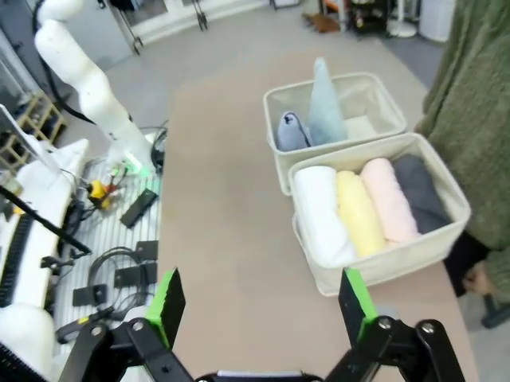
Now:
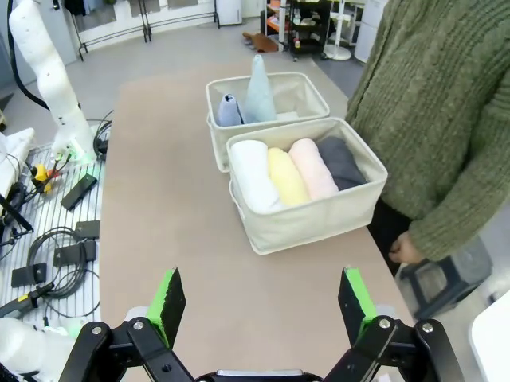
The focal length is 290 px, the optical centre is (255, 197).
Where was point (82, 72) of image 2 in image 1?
[138, 68]
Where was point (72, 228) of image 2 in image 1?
[132, 249]
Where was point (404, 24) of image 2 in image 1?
[487, 20]
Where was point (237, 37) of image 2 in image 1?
[296, 18]
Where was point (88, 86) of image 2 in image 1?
[147, 80]
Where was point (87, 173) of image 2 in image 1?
[146, 187]
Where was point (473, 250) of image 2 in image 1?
out of view
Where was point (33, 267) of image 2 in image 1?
[93, 287]
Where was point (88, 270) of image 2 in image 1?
[149, 292]
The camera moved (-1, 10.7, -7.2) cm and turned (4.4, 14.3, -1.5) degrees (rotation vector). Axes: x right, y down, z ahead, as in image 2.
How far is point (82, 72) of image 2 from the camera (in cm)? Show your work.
In image 1: (138, 68)
Lens distortion: too large to triangulate
Depth by eye: about 305.4 cm
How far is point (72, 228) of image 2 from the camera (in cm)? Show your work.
In image 1: (132, 249)
Lens distortion: too large to triangulate
Depth by eye: about 78.4 cm
